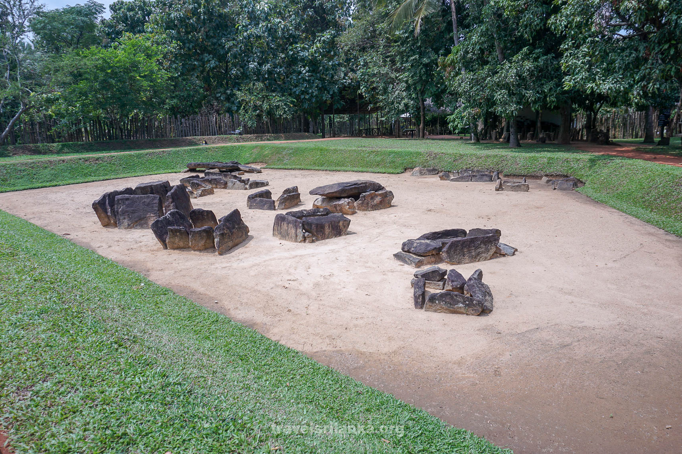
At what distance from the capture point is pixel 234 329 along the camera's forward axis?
3.93 m

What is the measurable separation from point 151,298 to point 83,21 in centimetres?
2813

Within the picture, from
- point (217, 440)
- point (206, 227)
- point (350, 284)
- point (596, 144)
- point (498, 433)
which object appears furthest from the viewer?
point (596, 144)

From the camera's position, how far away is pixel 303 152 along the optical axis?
1867cm

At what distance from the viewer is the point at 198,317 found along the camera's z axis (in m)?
4.13

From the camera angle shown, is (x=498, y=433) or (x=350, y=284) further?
(x=350, y=284)

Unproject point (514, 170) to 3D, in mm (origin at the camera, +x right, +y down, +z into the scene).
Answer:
(5452, -1779, 13501)

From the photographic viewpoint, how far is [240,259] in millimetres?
6442

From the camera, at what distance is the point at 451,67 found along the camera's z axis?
61.8ft

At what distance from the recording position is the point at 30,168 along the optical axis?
15011 millimetres

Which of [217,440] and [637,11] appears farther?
[637,11]

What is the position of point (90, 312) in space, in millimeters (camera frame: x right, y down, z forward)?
(-2182, 747, 3715)

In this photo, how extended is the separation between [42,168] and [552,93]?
18.1 m

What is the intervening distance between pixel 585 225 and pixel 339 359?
5.99 m

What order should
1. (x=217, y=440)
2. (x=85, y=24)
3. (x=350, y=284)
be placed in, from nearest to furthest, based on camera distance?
(x=217, y=440) < (x=350, y=284) < (x=85, y=24)

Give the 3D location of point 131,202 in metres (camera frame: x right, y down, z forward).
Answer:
(-4.16, -0.48, 8.51)

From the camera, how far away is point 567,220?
8.01 metres

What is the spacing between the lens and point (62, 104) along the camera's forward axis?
19.5 meters

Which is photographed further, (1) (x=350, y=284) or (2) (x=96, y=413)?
(1) (x=350, y=284)

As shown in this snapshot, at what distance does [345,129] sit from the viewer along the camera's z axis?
110 feet

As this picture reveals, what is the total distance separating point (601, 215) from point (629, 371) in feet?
19.1

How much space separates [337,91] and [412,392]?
27.8 metres

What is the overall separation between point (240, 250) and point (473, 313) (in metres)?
3.93
